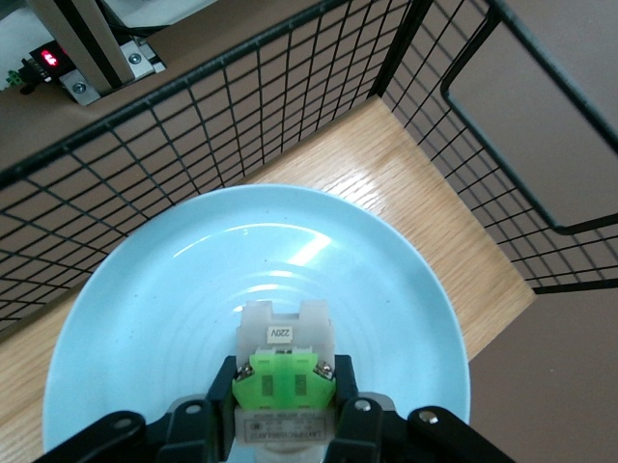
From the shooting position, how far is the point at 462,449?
0.309 ft

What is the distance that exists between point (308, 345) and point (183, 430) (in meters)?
0.05

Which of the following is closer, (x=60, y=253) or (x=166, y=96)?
(x=166, y=96)

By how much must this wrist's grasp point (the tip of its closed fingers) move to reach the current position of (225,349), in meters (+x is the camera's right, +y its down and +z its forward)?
(-0.032, -0.006, 0.020)

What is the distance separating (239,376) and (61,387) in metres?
0.08

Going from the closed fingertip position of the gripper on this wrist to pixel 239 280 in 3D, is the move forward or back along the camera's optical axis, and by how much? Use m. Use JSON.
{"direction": "forward", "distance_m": 0.027}

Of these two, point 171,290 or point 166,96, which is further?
point 171,290

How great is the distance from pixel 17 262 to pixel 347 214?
28.8cm

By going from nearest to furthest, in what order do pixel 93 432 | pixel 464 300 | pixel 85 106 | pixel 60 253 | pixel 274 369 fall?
1. pixel 93 432
2. pixel 274 369
3. pixel 464 300
4. pixel 60 253
5. pixel 85 106

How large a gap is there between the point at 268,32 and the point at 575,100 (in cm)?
15.2

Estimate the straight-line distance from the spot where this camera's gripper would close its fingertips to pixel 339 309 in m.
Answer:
0.05

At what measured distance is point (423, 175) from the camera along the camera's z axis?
0.23 m

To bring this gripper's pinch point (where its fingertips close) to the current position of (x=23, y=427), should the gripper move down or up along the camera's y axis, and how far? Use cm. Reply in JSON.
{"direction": "down", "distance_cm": 2.7}

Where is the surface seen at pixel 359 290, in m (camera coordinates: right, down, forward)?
(0.025, 0.029, 0.199)

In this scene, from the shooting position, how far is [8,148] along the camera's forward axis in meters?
0.34

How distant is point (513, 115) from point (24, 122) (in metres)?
0.51

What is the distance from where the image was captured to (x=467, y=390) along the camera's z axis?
0.19 m

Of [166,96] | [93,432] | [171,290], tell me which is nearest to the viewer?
[93,432]

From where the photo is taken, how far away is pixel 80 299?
6.13 inches

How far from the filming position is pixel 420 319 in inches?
7.78

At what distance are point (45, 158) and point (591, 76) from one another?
1.897 ft

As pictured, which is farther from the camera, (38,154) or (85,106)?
(85,106)

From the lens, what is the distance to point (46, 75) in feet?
1.13

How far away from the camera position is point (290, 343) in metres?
0.14

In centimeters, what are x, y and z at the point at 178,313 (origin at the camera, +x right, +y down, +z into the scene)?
(-6.5, 3.8, 18.2)

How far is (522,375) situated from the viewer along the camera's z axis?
14.57 inches

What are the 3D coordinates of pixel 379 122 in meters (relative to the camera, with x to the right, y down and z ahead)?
(0.042, -0.070, 0.232)
